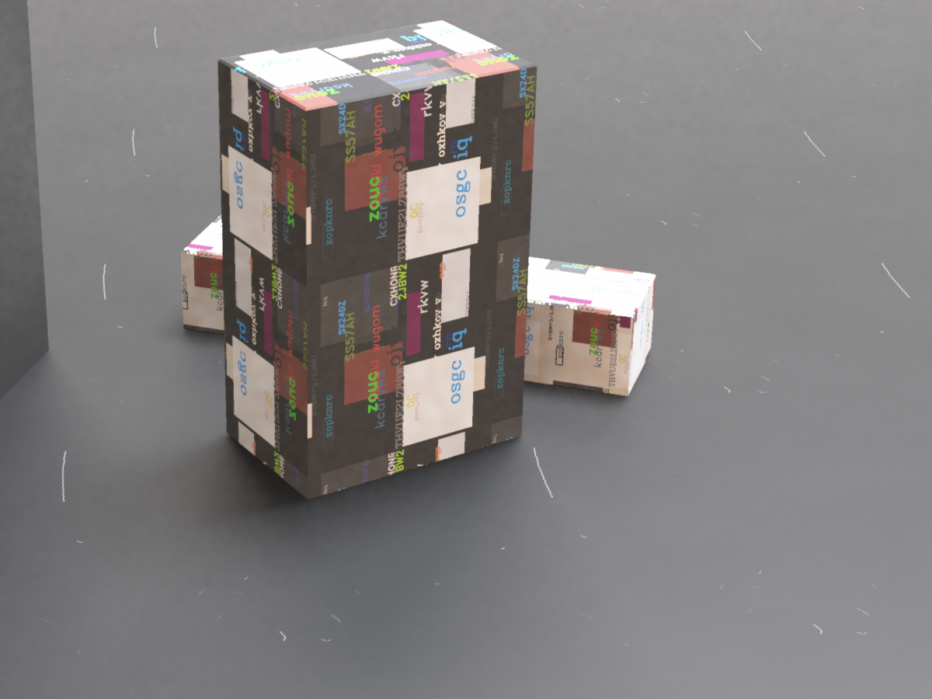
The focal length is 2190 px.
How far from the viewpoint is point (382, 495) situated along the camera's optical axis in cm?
85.5

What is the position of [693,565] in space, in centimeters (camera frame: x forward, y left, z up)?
(81.4, -8.5, -8.0)

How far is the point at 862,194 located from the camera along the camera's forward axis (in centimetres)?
116.0

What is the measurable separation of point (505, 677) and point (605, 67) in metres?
0.67

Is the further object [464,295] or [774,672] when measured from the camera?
[464,295]

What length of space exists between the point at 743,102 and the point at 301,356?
21.07 inches

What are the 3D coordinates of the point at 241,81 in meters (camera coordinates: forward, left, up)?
(0.817, 0.084, 0.100)

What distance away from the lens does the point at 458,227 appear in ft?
2.76

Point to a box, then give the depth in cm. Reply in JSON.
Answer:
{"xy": [374, 251], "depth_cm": 82.2}

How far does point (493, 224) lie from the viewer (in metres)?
0.85

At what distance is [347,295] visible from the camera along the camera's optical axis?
2.698 ft

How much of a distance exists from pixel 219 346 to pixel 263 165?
0.17 meters

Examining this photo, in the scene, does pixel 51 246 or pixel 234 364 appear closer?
pixel 234 364

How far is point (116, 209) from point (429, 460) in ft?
1.02

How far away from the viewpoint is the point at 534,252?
1.08 metres

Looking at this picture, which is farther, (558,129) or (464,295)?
(558,129)

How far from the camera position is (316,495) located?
851 mm

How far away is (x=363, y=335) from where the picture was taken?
83.4 centimetres
